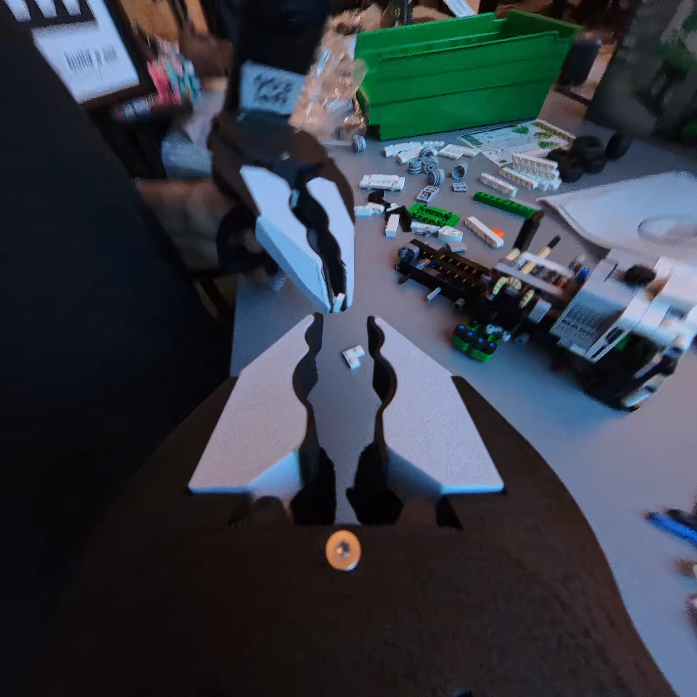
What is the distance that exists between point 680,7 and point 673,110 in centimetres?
10.2

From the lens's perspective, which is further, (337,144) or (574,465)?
(337,144)

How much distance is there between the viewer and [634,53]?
388 millimetres

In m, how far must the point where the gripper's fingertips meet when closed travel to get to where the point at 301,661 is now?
0.127

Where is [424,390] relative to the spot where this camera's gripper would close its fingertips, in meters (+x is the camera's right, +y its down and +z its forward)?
(0.024, 0.028, -0.063)

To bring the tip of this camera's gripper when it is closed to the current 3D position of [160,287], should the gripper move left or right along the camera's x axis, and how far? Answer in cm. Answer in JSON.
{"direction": "left", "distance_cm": 14.8}

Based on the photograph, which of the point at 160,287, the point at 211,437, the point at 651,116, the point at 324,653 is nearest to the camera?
the point at 324,653

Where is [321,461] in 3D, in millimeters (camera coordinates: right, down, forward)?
(-18, 74, 191)

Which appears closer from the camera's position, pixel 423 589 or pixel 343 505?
pixel 423 589

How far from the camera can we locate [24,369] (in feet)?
0.449

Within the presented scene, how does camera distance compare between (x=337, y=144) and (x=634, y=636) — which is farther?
(x=337, y=144)

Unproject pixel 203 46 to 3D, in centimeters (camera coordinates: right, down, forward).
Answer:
(-52.5, -109.2, 105.7)

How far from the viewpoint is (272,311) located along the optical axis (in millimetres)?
274

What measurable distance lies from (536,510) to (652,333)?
161 millimetres

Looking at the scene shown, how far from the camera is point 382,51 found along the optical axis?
535 millimetres

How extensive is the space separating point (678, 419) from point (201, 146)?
3.897 feet

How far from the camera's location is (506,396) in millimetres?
208

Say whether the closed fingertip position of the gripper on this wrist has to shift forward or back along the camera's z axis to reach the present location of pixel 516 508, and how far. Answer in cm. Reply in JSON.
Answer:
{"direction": "back", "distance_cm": 9.3}

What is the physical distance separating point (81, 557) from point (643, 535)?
295mm

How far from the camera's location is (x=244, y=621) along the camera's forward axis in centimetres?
4.2

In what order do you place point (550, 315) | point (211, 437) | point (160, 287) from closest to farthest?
point (211, 437), point (550, 315), point (160, 287)

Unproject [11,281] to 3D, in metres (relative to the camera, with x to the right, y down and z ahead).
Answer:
(-0.165, -0.033, 0.143)

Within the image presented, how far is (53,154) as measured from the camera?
17.0 cm

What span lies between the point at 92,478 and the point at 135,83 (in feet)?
2.187

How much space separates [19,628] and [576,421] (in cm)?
31.4

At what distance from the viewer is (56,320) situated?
0.521 feet

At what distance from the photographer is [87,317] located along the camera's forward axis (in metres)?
0.176
